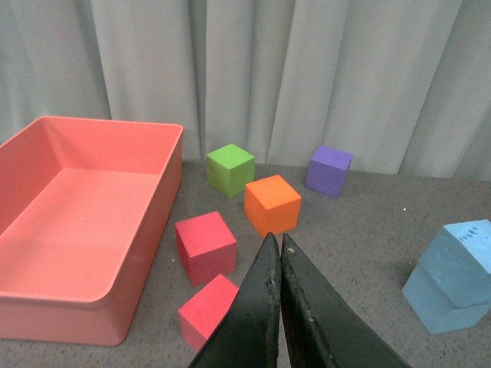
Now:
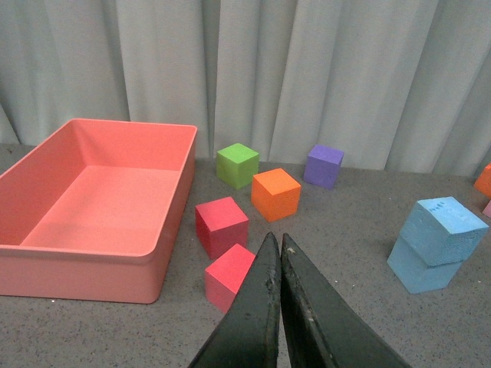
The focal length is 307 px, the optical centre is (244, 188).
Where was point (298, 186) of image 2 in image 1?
[298, 198]
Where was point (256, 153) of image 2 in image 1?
[251, 157]
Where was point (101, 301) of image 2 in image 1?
[56, 342]
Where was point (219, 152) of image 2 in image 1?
[209, 155]
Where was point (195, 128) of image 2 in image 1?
[180, 127]
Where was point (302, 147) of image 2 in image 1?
[305, 148]
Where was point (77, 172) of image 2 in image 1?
[51, 177]
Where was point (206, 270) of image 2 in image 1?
[180, 310]
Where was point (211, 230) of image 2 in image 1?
[190, 255]
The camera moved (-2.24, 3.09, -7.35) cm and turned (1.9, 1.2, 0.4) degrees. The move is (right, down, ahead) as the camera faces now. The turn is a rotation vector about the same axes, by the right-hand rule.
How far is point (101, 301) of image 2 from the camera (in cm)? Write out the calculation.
In image 1: (56, 342)
Lens distortion: small
With the camera's turn undone = (56, 342) rotated by (-1.9, -1.2, -0.4) degrees = (45, 359)
Disparity in y = 359 − 301 = 58 px
Pixels from centre = 359 − 188 = 171 px
Depth = (focal length × move down − pixels from centre × move ahead) ÷ disparity = (307 × 3.09 − 171 × (-7.35)) ÷ 58 = (948.63 − (-1256.85)) ÷ 58 = 2205.48 ÷ 58 = 38.0 cm
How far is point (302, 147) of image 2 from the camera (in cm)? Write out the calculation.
In image 1: (305, 148)
Lens distortion: small
With the camera's turn undone = (305, 148) rotated by (-1.9, -1.2, -0.4) degrees = (298, 158)
Disparity in y = 158 − 147 = 11 px
Pixels from centre = 158 − 188 = -30 px
Depth = (focal length × move down − pixels from centre × move ahead) ÷ disparity = (307 × 3.09 − (-30) × (-7.35)) ÷ 11 = (948.63 − 220.5) ÷ 11 = 728.13 ÷ 11 = 66.2 cm
